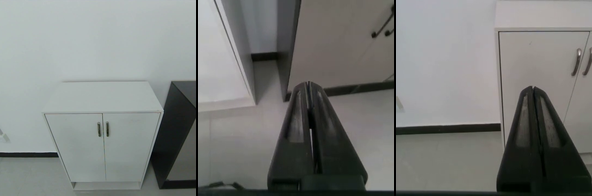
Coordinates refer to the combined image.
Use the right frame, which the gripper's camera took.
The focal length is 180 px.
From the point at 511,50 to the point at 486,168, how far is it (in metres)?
0.803

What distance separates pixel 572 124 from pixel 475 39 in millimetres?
601

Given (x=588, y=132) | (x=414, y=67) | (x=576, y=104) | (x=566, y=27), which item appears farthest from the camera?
(x=414, y=67)

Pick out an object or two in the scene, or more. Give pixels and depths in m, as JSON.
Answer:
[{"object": "white cabinet", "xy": [584, 82], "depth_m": 0.624}]

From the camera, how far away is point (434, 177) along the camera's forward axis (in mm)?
1093

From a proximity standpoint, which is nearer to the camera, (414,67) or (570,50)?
(570,50)

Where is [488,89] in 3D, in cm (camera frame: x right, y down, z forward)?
(-2.8, -4.9, 104.9)

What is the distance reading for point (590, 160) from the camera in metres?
1.050

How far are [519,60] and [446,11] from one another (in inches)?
16.94

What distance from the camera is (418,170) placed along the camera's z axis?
1135mm

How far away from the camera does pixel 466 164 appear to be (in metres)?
1.129

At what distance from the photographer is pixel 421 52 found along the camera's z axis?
0.920 metres

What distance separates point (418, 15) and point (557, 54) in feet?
2.015

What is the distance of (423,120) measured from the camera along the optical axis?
1228mm

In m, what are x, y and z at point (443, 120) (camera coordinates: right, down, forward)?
(-0.321, 0.144, 1.225)

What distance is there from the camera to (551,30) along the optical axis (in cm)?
50.4

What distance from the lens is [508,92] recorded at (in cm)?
65.4

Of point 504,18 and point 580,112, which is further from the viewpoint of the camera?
point 580,112
